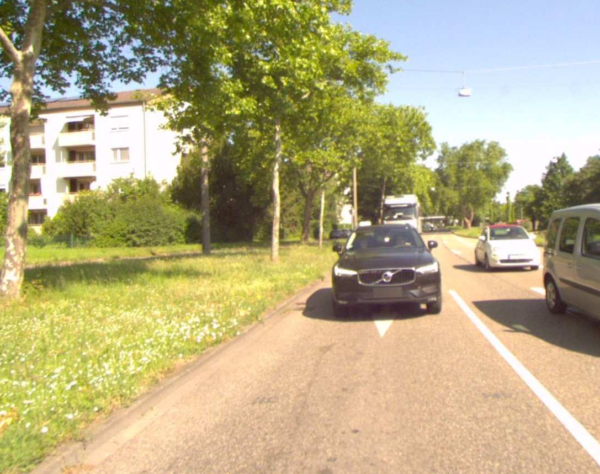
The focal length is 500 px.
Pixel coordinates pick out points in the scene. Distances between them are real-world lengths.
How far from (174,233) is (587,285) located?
35.2 metres

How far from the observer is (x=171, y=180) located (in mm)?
48117

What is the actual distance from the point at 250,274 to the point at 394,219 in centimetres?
2003

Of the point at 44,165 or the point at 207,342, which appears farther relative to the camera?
the point at 44,165

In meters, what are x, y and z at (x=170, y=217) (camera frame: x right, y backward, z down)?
(-9.11, -39.05, -1.42)

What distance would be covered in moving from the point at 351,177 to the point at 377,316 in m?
44.3

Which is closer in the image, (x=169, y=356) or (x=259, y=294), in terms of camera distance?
(x=169, y=356)

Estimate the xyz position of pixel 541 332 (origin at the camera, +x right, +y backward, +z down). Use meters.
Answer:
(3.72, -7.16, 1.45)

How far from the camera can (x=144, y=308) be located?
10.4 m

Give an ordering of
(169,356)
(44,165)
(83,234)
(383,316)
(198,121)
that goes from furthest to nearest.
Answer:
(44,165)
(83,234)
(198,121)
(383,316)
(169,356)

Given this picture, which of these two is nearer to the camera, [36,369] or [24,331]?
[36,369]

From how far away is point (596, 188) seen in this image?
172 ft

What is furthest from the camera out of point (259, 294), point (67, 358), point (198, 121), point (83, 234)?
point (83, 234)

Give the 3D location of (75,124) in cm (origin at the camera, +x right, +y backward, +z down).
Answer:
(-1991, -4996, -1032)

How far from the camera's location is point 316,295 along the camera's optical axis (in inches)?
511

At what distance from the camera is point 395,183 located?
56.8 metres

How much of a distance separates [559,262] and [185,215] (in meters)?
35.9

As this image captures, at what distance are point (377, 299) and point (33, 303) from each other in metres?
6.84

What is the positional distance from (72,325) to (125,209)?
29.2 metres

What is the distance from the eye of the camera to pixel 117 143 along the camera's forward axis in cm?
4683

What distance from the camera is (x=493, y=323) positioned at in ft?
26.3

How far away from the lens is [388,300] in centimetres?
804

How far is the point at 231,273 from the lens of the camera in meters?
17.1
